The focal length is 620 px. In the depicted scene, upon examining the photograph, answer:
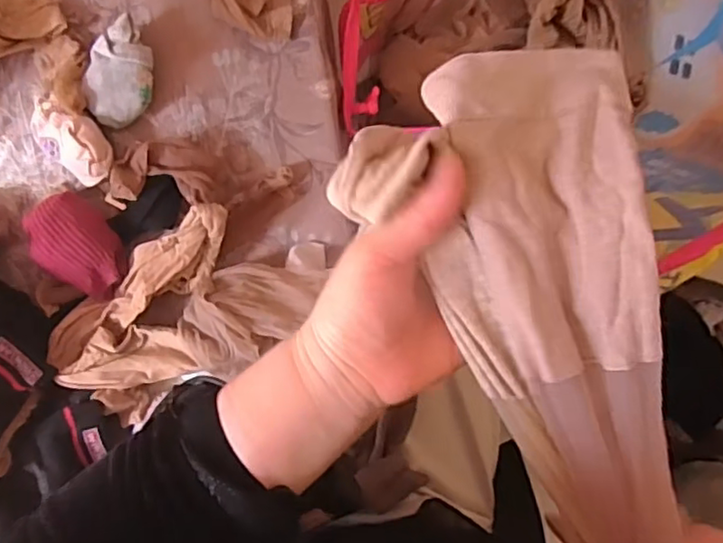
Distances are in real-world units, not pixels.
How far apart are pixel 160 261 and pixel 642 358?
338 millimetres

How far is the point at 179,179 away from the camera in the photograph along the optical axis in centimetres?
49.4

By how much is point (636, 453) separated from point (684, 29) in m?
0.67

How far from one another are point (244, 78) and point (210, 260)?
6.65 inches

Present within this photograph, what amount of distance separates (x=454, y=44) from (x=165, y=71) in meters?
0.35

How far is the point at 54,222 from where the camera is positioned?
1.502ft

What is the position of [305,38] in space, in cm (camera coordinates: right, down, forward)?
(-5.7, -20.8, 56.3)

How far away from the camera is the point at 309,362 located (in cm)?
28.6

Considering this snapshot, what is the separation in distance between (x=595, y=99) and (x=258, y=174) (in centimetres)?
31.7

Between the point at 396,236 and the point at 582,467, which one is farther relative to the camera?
the point at 582,467

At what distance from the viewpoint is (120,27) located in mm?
480

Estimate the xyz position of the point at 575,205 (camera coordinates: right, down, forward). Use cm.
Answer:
(8.0, -2.6, 27.4)

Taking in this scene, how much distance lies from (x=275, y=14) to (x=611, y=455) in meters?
0.43

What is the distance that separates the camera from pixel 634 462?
11.52 inches

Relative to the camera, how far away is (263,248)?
54.1cm

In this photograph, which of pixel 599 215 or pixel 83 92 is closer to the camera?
pixel 599 215

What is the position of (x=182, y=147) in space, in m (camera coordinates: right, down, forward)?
(-0.152, -0.102, 0.497)

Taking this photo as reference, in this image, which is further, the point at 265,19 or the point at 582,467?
the point at 265,19

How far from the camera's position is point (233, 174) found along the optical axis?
0.53 metres

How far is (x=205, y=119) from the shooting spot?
53.0cm

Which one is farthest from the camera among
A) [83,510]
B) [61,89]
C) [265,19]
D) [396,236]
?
[265,19]

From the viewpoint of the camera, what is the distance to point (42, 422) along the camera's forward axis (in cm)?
43.8

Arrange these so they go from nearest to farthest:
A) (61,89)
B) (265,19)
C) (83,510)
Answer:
1. (83,510)
2. (61,89)
3. (265,19)
